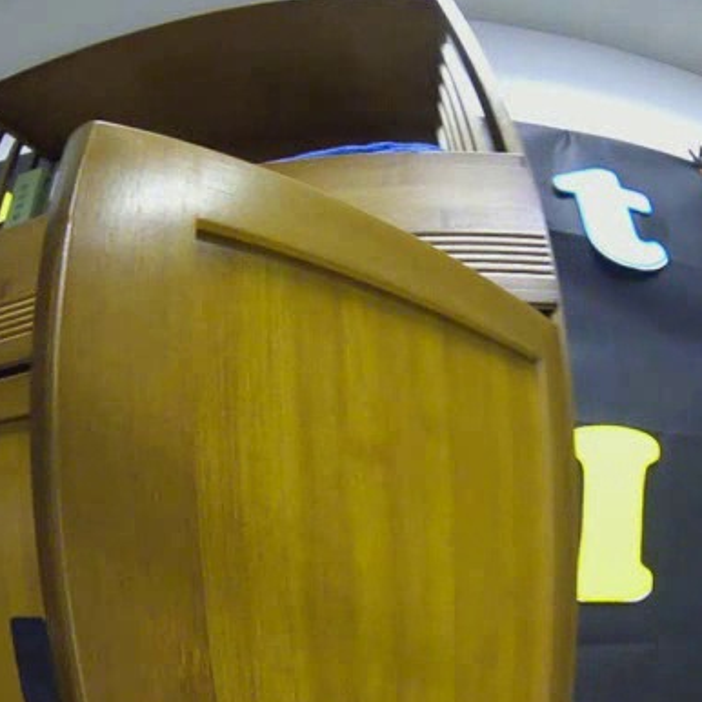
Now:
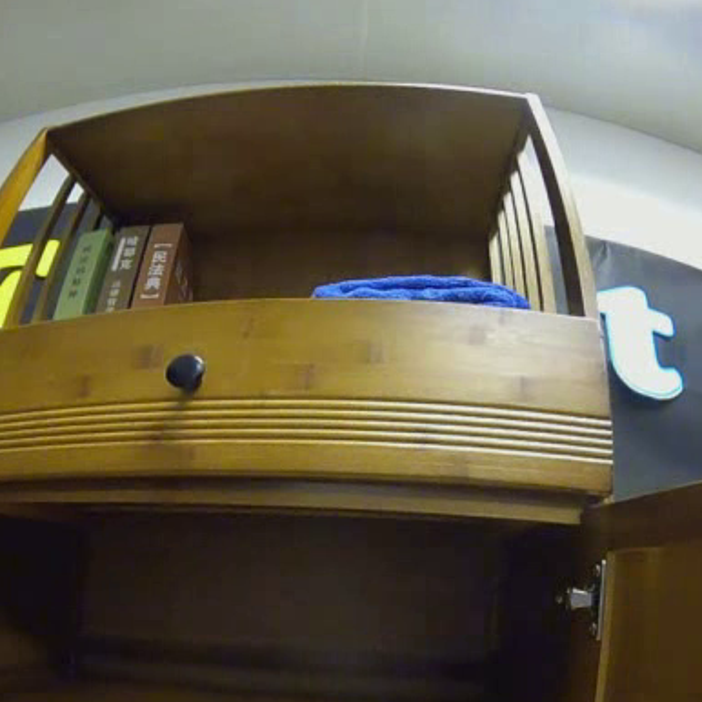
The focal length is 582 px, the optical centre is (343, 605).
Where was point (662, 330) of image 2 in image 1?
[639, 207]
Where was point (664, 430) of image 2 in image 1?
[654, 300]
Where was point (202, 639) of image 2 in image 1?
hidden
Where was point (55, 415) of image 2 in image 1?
out of view
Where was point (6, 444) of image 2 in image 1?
out of view
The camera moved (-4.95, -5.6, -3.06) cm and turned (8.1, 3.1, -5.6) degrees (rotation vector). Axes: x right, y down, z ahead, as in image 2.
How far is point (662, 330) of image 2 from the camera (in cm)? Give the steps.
Same point in image 1: (639, 207)
Lens distortion: too large to triangulate
Depth ~ 93.1 cm
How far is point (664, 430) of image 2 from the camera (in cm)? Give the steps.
Same point in image 1: (654, 300)
Lens distortion: too large to triangulate
Depth ~ 94.6 cm
